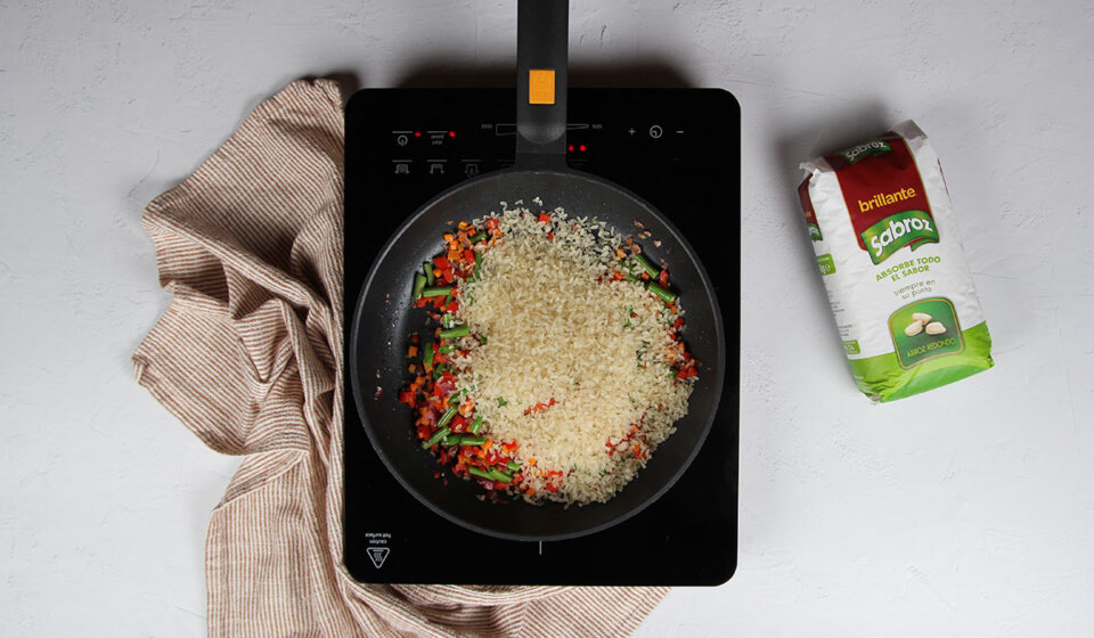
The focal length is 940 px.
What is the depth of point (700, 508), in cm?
67.7
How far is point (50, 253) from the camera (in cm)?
74.9
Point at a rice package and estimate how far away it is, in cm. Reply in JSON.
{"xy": [894, 264], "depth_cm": 66.2}
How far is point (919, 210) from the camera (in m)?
0.661
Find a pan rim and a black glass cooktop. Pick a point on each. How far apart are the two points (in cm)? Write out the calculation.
Pan rim: at (357, 374), depth ≈ 63.7 cm
Black glass cooktop: at (628, 157), depth ≈ 67.6 cm
Gap across the image ≈ 24.3 cm
Depth gap = 67.6 - 63.7 = 3.9 cm
Distance = sqrt(gap across the image^2 + depth gap^2) = sqrt(24.3^2 + 3.9^2) = 24.6 cm
